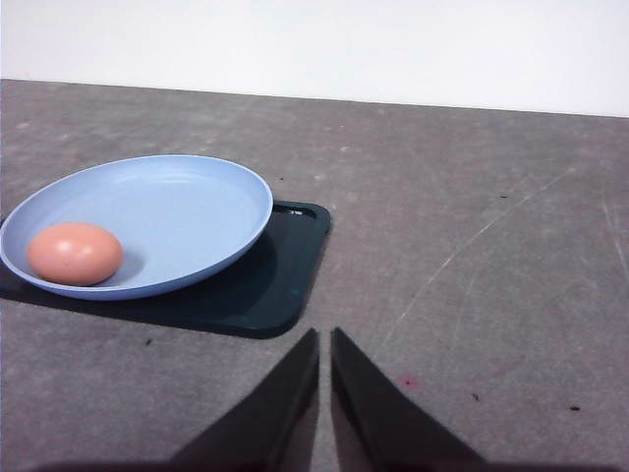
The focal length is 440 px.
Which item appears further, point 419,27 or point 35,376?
point 419,27

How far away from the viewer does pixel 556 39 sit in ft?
2.021

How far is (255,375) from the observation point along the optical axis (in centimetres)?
25.8

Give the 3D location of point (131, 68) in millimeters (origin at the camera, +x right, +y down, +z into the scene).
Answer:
(-314, -273, 733)

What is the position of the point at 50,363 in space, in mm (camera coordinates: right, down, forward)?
(-159, 75, 261)

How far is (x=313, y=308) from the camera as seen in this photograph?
0.305m

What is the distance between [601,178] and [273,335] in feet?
1.341

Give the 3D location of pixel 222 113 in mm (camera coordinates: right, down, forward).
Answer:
(-145, -175, 642)

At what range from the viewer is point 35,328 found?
284 mm

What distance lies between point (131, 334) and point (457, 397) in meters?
0.200

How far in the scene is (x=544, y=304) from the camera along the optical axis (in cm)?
31.2

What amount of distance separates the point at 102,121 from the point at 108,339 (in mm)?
426

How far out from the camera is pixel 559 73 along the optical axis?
0.639 m

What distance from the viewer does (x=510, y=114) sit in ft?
2.174

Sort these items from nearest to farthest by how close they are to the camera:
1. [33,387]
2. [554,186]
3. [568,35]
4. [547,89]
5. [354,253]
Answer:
[33,387]
[354,253]
[554,186]
[568,35]
[547,89]

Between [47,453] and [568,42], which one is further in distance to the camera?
[568,42]

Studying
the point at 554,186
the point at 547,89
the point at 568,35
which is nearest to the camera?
the point at 554,186

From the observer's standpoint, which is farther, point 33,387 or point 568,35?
point 568,35

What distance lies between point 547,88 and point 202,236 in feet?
1.835

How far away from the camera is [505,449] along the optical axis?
0.727 ft

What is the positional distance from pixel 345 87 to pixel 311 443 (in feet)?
2.167

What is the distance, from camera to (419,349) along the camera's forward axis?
27.6cm

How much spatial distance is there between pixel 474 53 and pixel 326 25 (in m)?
0.217
